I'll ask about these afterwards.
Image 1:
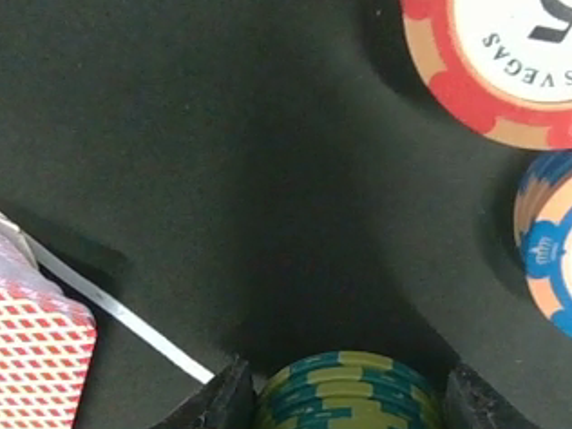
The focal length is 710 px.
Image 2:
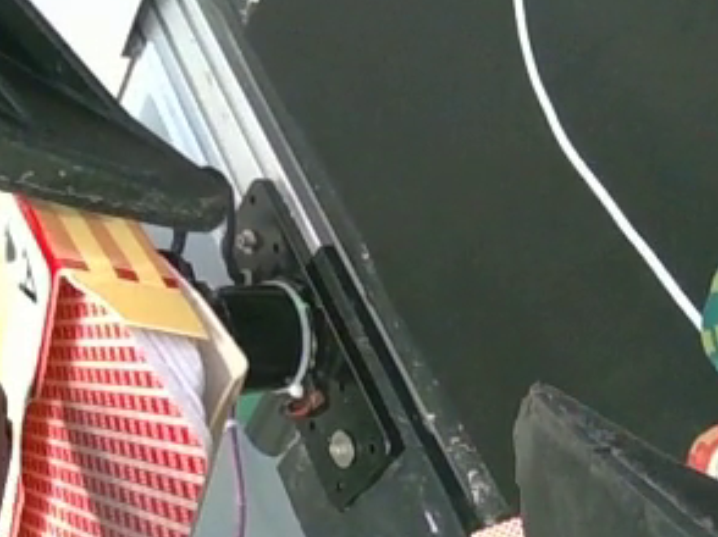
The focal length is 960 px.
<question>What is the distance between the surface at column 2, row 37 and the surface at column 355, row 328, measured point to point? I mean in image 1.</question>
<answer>8.4 centimeters</answer>
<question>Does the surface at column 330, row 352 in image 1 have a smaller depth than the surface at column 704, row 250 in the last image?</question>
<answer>yes</answer>
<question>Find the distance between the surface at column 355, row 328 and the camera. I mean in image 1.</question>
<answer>14.5 centimeters</answer>
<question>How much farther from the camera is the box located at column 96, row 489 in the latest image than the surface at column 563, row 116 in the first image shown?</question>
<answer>4.3 centimeters</answer>
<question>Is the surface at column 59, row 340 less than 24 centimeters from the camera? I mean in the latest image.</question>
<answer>yes</answer>
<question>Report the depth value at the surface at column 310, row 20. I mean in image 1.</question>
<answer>11.8 centimeters</answer>
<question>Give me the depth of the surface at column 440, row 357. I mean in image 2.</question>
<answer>46.9 centimeters</answer>
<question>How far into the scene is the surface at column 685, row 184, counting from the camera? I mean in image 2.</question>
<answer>35.9 centimeters</answer>
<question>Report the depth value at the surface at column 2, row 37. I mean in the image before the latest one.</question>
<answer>13.2 centimeters</answer>
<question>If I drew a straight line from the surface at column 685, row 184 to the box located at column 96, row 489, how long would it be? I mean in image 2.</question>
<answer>27.8 centimeters</answer>
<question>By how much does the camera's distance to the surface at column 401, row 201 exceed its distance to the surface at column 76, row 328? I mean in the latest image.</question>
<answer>34.9 centimeters</answer>
